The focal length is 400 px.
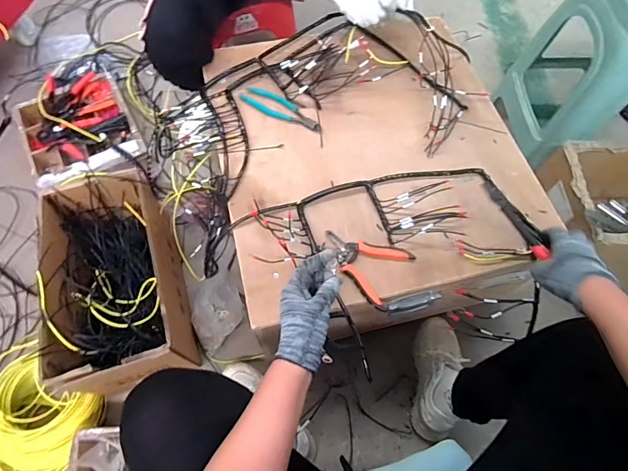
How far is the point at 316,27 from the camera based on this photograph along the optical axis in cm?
94.0

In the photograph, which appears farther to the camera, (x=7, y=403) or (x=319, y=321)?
(x=7, y=403)

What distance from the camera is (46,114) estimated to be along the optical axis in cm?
106.8

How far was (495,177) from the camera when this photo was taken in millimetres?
810

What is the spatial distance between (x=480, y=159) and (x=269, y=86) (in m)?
0.468

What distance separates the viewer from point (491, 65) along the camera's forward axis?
1346 mm

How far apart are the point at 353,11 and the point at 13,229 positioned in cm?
96.6

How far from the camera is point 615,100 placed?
918mm

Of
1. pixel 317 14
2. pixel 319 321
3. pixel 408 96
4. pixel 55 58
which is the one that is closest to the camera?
pixel 319 321

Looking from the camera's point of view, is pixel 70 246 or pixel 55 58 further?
pixel 55 58

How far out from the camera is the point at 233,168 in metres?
0.780

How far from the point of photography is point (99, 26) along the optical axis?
4.500ft

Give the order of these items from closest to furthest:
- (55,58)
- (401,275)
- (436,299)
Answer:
1. (401,275)
2. (436,299)
3. (55,58)

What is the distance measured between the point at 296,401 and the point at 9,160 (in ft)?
3.688

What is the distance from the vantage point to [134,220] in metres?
0.914

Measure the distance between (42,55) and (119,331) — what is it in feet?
3.376

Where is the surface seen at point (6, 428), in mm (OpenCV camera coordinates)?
(-591, 370, 774)

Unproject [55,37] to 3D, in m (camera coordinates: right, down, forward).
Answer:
(-0.849, -0.649, 1.324)

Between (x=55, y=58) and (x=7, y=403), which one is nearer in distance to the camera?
(x=7, y=403)

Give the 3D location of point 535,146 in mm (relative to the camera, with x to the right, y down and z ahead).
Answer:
(573, -231, 1043)

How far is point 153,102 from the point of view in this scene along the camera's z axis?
4.088 ft

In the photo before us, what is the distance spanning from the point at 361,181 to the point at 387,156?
0.089 m

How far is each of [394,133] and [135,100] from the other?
0.830m
